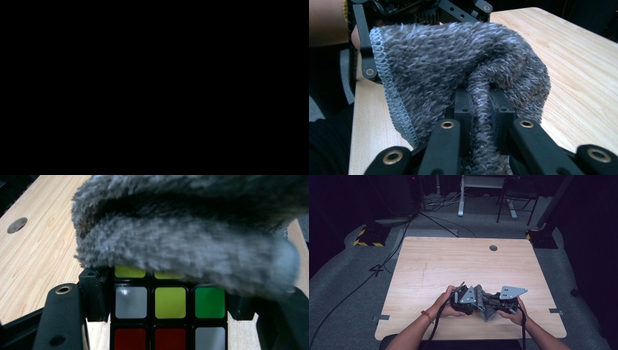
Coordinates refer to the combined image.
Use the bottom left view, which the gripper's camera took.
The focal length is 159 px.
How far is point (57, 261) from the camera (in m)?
0.26
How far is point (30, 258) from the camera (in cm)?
28.2
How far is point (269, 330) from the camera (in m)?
0.07
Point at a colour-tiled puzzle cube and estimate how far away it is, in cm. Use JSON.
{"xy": [169, 310], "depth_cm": 8.2}
